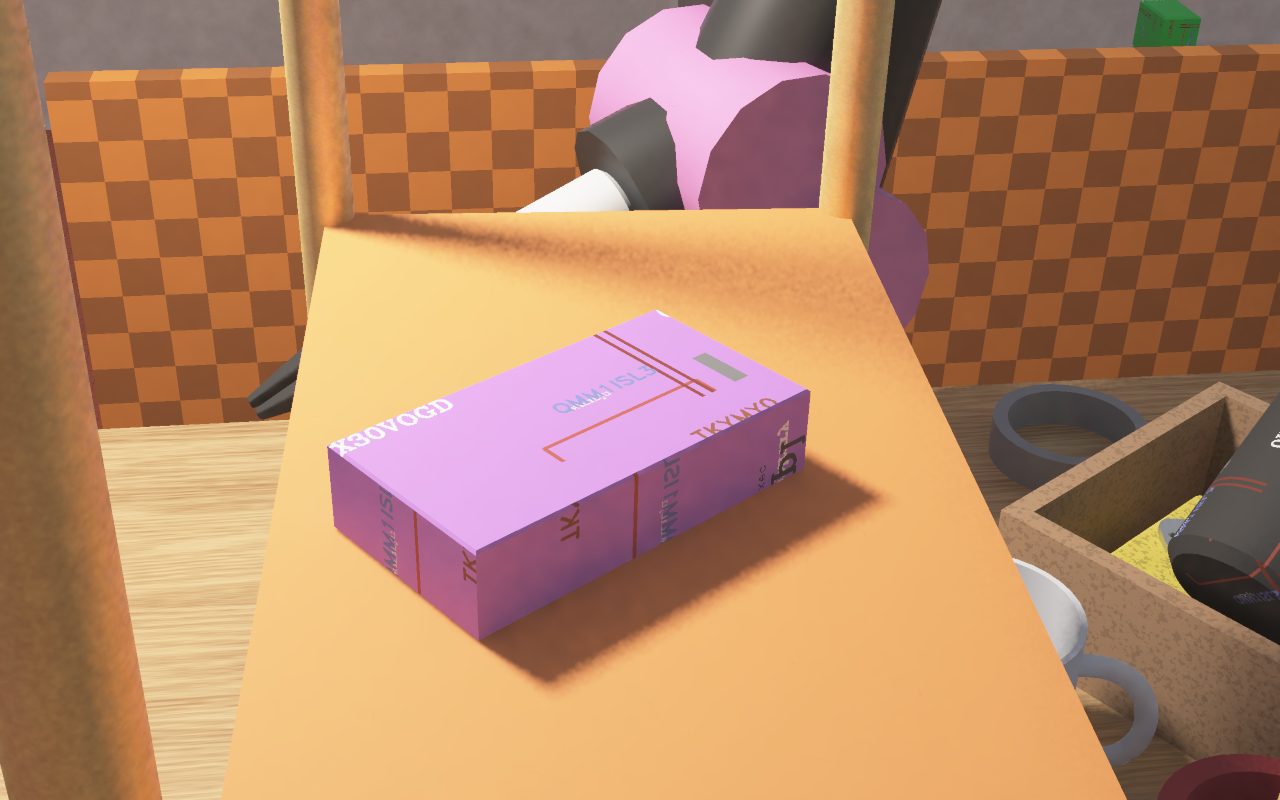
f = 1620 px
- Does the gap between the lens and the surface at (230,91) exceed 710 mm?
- yes
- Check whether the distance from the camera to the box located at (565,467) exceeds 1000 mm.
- no
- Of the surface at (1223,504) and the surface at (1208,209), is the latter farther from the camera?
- yes
